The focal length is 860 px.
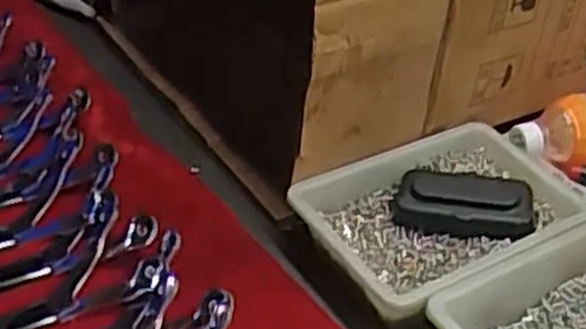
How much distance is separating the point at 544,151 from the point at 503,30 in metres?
0.124

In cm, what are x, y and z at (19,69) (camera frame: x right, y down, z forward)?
(-25.0, -8.8, 81.2)

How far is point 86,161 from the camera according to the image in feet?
2.339

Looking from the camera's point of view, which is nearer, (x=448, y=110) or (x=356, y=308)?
(x=356, y=308)

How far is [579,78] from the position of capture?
0.813 meters

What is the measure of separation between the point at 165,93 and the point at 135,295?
0.281 m

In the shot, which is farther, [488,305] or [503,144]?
[503,144]

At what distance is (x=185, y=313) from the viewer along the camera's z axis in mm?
605

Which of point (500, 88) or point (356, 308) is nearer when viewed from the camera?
point (356, 308)

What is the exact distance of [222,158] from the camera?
760 millimetres

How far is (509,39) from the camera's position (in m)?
0.716

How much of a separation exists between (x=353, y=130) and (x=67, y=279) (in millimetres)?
238

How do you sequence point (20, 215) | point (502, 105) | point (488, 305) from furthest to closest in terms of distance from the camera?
point (502, 105)
point (20, 215)
point (488, 305)

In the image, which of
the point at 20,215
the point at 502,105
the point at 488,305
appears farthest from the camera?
the point at 502,105

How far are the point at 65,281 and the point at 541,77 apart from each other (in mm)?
446

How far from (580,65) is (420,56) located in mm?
219

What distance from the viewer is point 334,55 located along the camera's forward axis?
2.001 ft

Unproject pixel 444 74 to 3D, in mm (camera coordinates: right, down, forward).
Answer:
(123, -74, 695)

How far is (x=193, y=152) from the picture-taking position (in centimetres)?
78.5

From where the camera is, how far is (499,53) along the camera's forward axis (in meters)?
0.716

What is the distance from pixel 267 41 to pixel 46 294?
0.711 m

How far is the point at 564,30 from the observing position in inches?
29.95

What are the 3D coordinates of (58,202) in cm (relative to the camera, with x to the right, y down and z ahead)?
(-18.5, 3.0, 70.6)
